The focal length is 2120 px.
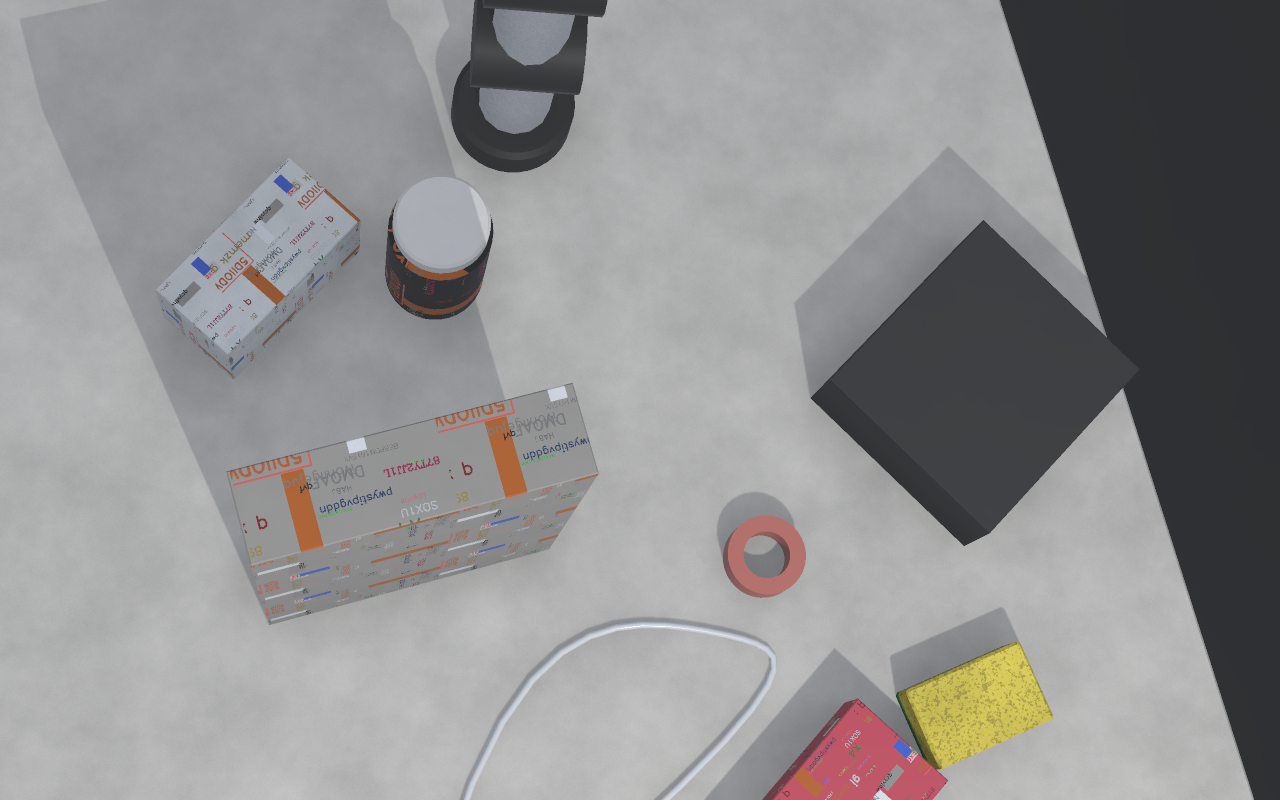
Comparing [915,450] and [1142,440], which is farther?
[1142,440]

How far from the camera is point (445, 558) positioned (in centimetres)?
131.7

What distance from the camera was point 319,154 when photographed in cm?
146.6

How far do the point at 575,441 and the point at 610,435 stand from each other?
30.2cm

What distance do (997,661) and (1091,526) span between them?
131 mm

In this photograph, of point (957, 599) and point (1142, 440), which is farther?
point (1142, 440)

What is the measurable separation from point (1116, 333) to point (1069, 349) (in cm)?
38.5

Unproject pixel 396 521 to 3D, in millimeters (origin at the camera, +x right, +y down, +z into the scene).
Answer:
(-130, 65, 1128)

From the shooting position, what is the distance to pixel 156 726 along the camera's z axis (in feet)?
4.494

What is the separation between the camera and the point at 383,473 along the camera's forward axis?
113.3 centimetres

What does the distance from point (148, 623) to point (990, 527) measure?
0.559 m

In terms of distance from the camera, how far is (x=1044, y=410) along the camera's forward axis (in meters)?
1.433

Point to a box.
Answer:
[413,502]

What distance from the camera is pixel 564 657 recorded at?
4.643ft

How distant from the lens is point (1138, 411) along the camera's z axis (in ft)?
5.923

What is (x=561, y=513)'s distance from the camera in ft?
4.156

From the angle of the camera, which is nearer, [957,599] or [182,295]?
[182,295]

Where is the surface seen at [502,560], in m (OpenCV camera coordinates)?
(-0.092, 0.107, 1.414)
